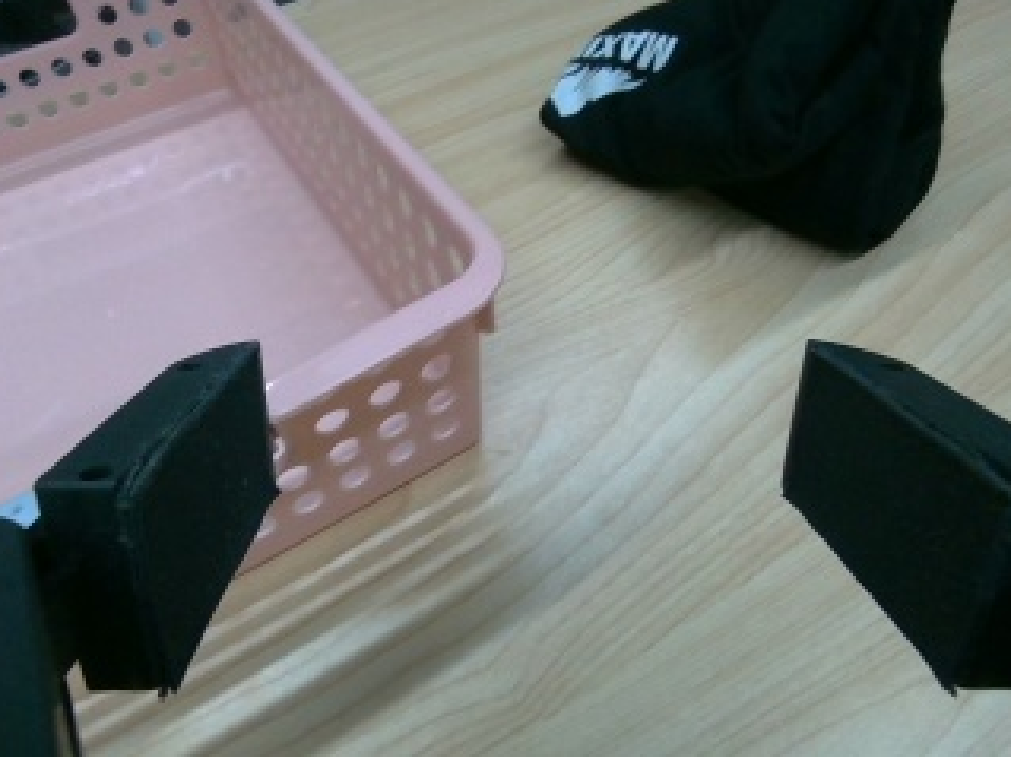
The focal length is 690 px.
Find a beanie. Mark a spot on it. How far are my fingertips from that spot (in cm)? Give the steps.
Where the fingertips would meet: pixel (534, 422), depth ~ 11.4 cm
Beanie: pixel (784, 106), depth ~ 21.7 cm
Ahead = object depth - fingertip depth = 21.7 - 11.4 = 10.3 cm
Right of the fingertips ~ 8.8 cm
Down from the fingertips ~ -9.4 cm
Straight-line distance = sqrt(ahead**2 + right**2 + down**2) = sqrt(10.3**2 + 8.8**2 + (-9.4)**2) = 16.5 cm
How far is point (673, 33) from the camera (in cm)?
28.7
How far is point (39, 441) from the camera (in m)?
0.241
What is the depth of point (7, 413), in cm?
24.9
